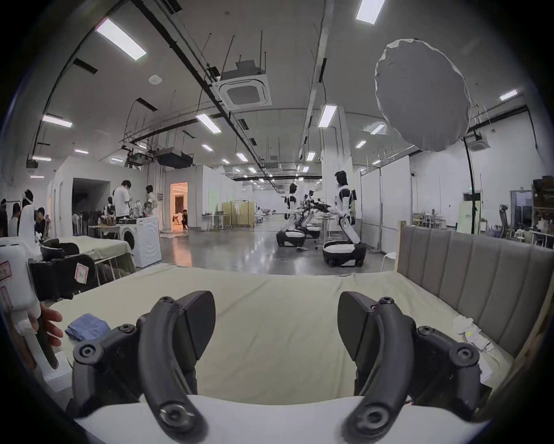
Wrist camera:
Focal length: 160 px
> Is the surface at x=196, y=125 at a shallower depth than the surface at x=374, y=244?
no
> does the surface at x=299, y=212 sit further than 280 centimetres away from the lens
yes
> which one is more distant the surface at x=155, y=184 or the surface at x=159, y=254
the surface at x=155, y=184
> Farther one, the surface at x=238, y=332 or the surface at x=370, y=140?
the surface at x=370, y=140
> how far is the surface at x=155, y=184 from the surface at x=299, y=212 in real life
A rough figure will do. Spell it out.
seven hundred seven centimetres
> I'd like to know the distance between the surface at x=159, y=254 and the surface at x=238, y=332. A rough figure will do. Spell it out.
two hundred ninety-six centimetres
